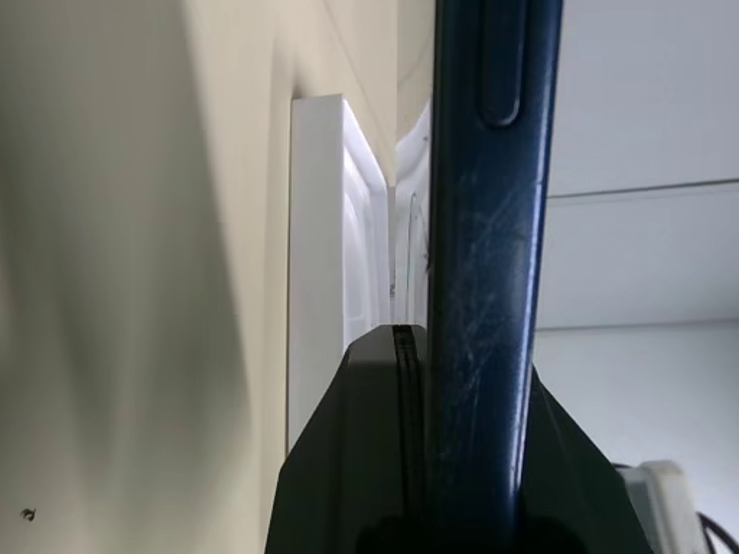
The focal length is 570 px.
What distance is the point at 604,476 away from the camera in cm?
6.4

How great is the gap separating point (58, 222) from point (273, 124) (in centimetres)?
15.1

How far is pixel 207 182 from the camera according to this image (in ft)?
0.597

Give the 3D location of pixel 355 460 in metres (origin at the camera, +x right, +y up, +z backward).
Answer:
(-0.002, -0.021, -0.064)

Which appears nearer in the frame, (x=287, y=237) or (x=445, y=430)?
(x=445, y=430)

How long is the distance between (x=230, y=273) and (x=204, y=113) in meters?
0.053

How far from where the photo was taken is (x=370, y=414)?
0.069 meters

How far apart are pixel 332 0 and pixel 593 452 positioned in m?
0.373

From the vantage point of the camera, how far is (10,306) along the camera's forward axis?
102 millimetres

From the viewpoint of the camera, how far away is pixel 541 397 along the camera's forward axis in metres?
0.071

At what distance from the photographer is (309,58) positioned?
12.91 inches

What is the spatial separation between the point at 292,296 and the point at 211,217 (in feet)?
0.217

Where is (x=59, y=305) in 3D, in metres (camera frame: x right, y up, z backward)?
(-0.062, -0.006, -0.113)

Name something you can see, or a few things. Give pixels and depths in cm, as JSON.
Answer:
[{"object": "slim glossy navy phone", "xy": [487, 205], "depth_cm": 5.7}]

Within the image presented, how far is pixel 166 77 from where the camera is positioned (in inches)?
6.50

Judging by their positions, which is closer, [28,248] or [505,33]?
[505,33]

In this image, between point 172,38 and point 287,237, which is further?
point 287,237

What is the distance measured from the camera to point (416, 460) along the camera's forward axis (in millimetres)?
64
